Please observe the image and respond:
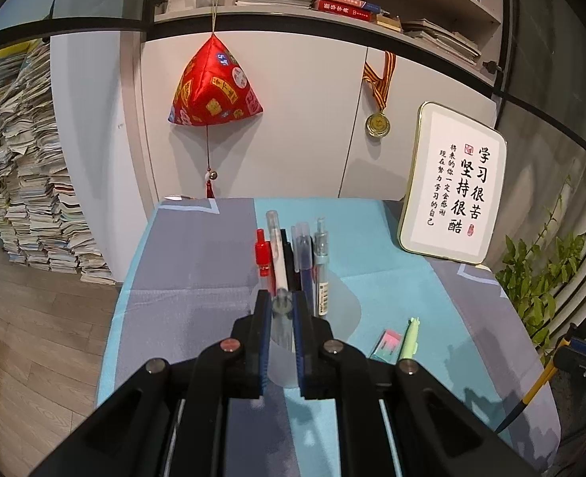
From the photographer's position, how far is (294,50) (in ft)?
1.362

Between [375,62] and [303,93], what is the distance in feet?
0.647

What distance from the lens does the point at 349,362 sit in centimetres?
6.8

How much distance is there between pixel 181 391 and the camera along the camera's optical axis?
0.203 feet

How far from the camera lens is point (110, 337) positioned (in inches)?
7.62

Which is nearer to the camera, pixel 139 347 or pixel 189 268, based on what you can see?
pixel 139 347

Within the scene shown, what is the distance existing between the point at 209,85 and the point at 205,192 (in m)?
0.341

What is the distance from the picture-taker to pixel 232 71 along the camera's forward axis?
1.197 feet

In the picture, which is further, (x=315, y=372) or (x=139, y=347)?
(x=139, y=347)

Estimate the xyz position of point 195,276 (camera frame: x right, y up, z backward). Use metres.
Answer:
(-0.118, -0.046, -0.278)

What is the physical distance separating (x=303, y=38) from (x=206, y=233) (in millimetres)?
457

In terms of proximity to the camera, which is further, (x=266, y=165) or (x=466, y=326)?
(x=266, y=165)

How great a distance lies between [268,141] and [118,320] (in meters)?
0.497

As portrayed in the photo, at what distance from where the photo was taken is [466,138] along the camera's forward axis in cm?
29.6

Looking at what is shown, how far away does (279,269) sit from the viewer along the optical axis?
0.523ft

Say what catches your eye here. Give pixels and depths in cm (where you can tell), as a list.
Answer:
- red pen (263, 256): 15.7 cm
- clear pen (281, 323)
- red hanging ornament (213, 88): 33.4 cm
- medal (377, 124): 54.0 cm
- frosted cup (339, 315)

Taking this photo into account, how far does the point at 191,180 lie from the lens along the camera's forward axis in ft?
1.953

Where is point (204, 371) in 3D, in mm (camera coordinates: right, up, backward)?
(-27, -41, -63)
